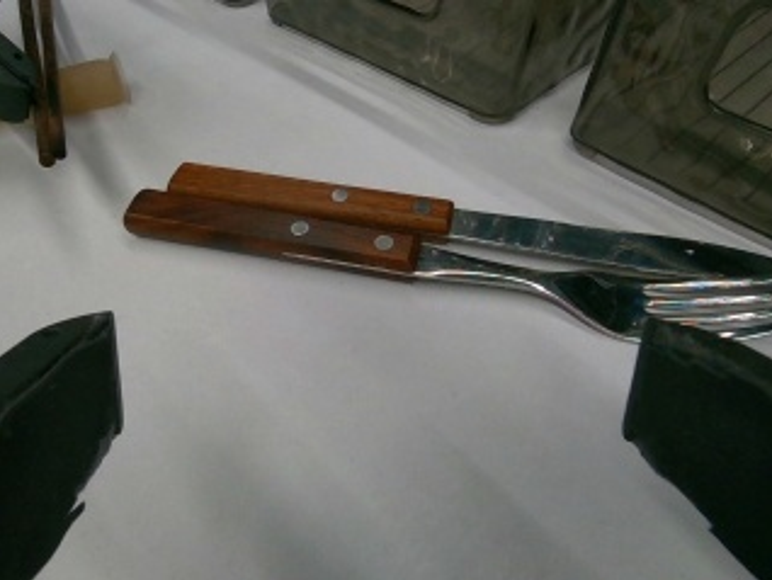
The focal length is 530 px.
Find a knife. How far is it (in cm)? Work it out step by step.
Location: (314, 192)
Endpoints: (174, 176), (763, 274)
Span in the image = √((763 - 174)² + (274 - 176)²) = 597 px
Actual span ≈ 18.0 cm
Distance = focal length × actual span / span in the image = 530 × 18.0 / 597 = 16.0 cm
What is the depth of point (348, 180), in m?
0.190
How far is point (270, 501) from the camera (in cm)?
12.2
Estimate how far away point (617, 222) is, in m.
0.168
